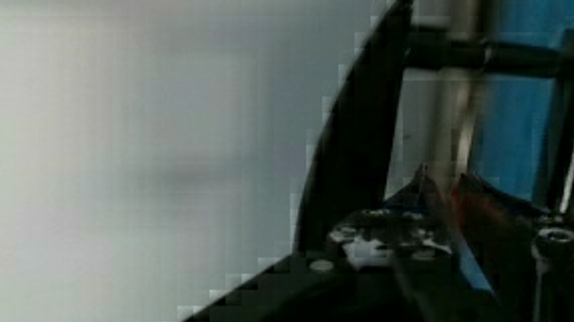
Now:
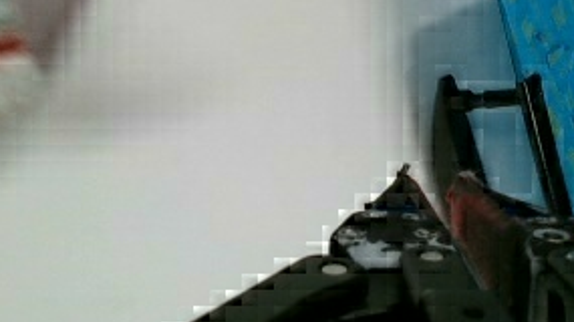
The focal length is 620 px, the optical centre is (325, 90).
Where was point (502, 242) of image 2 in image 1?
on the gripper
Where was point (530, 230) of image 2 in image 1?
on the gripper
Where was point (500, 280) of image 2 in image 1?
on the gripper
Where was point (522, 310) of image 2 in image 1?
on the gripper
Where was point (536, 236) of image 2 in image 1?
on the gripper
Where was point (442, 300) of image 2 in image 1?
on the gripper
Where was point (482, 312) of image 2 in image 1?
on the gripper
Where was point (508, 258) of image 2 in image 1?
on the gripper
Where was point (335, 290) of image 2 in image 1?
on the gripper
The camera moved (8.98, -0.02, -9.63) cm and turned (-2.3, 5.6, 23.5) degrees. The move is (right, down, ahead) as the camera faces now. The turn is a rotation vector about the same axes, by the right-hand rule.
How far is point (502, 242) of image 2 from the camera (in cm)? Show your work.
Same point in image 1: it moves with the camera, so can't triangulate
Estimated depth ≈ 12.6 cm
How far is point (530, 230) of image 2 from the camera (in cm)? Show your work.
Same point in image 1: it moves with the camera, so can't triangulate
Estimated depth ≈ 12.6 cm
